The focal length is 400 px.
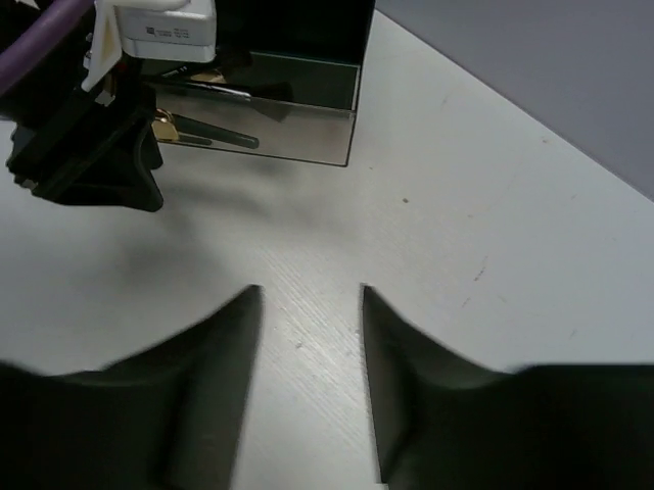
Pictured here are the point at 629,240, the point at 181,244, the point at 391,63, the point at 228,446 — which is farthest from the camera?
the point at 391,63

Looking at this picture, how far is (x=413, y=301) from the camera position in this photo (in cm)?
39.9

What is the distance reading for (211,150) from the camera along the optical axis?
45.9 centimetres

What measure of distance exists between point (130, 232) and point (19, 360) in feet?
0.490

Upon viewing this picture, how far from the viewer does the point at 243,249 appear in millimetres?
412

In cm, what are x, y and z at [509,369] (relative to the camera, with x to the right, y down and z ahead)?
(17.2, 11.2, 37.6)

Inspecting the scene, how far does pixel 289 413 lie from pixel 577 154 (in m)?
0.453

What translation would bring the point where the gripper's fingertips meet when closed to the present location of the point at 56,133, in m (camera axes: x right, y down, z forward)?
(-0.139, -0.080, 0.063)

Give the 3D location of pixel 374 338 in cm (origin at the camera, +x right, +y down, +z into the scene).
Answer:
(1.4, 2.5, 11.5)

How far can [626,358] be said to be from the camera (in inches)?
15.24

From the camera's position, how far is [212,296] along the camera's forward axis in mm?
389

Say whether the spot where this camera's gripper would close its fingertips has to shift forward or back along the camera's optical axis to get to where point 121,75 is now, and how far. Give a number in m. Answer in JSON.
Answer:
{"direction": "forward", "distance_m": 0.064}

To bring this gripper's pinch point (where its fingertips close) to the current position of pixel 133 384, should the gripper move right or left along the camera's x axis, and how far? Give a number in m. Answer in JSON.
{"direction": "left", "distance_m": 0.023}

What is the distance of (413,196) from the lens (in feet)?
1.476

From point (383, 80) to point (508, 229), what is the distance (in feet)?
0.819

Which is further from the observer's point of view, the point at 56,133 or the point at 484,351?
the point at 484,351

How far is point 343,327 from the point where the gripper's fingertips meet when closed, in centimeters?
24.2

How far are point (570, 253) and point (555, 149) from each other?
142 millimetres

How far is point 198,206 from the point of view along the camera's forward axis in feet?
1.407

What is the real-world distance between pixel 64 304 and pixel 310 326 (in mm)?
235

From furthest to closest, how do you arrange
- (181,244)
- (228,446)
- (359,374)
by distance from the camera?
(181,244), (359,374), (228,446)

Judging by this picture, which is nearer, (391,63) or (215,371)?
(215,371)

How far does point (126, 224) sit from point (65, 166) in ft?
0.650

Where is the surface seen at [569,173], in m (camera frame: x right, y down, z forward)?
(0.291, -0.094, 0.477)

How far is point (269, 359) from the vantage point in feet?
1.205

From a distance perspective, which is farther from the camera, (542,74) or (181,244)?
(542,74)

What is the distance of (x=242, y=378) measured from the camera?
0.124 meters
